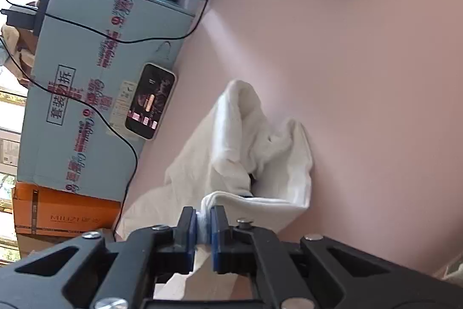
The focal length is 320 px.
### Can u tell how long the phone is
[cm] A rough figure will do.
15

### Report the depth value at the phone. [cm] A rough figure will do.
61

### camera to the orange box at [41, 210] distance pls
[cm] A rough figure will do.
73

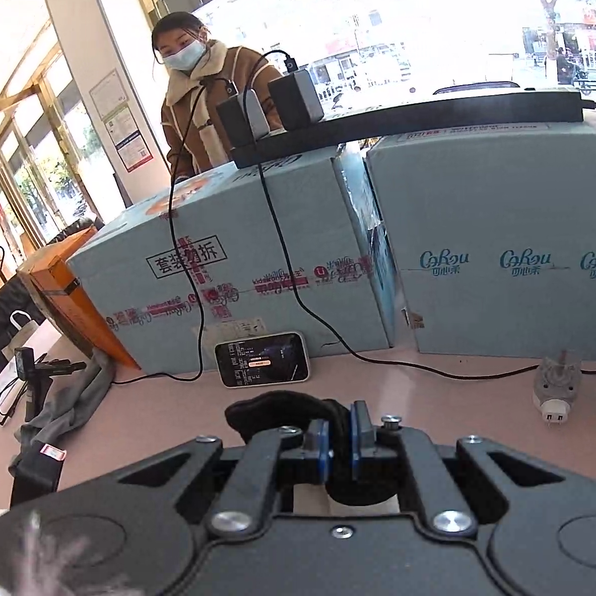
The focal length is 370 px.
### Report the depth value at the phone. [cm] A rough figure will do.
53

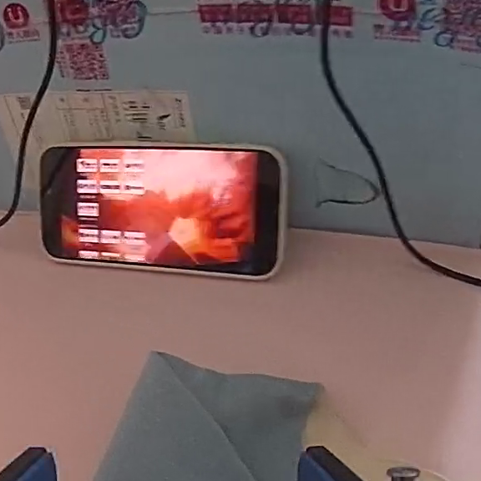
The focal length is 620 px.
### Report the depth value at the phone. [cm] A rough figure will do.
35

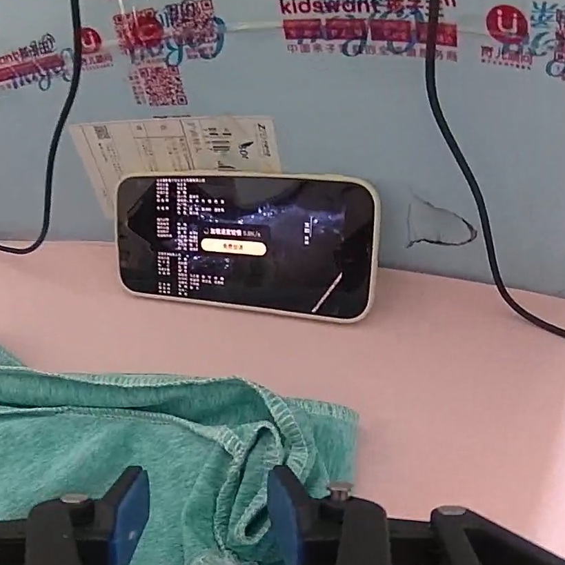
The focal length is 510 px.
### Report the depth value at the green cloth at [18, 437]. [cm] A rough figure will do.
23

